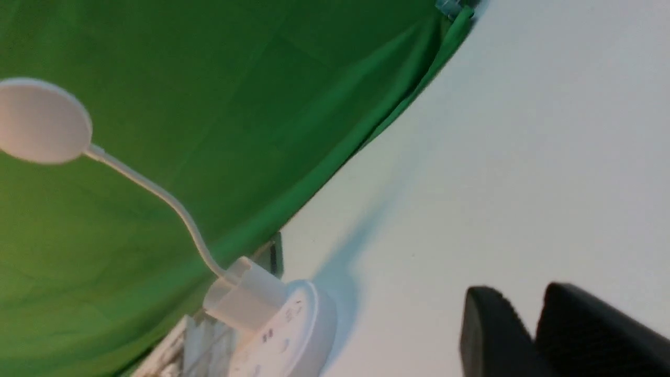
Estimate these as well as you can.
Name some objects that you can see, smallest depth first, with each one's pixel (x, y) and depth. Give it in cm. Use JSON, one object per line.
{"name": "white desk lamp", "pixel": [288, 330], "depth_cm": 45.7}
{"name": "green curtain", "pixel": [243, 110], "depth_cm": 61.6}

